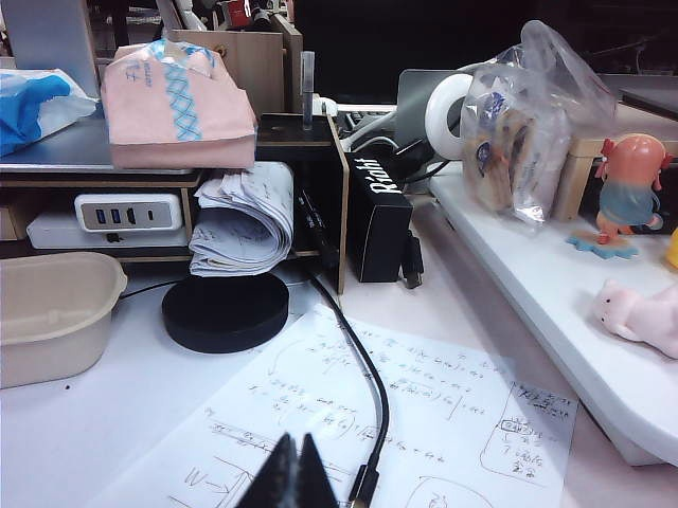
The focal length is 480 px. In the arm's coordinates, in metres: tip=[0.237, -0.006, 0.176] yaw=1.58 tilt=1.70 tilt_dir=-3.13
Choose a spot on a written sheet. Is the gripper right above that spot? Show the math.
Written sheet: at (412, 414)
Going straight down, the gripper lands: below the image
Gap right in the image ≈ 0.054 m
Gap up in the image ≈ 0.175 m
Image right, in the arm's axes = (cos(yaw), sin(yaw)) = (cos(1.58), sin(1.58)) = (-0.009, 1.000)
Image up, in the arm's axes = (-sin(yaw), cos(yaw)) = (-1.000, -0.009)
Move = gap right × image right + gap up × image up = 0.054 × (-0.009, 1.000) + 0.175 × (-1.000, -0.009) = (-0.175, 0.052) m
New position = tip + move = (0.237, -0.006) + (-0.175, 0.052) = (0.062, 0.046) m
Length of the move = √((-0.175)² + 0.052²) = 0.183 m
Lined up (within 0.02 m)? 0.183 ≥ 0.02, so no
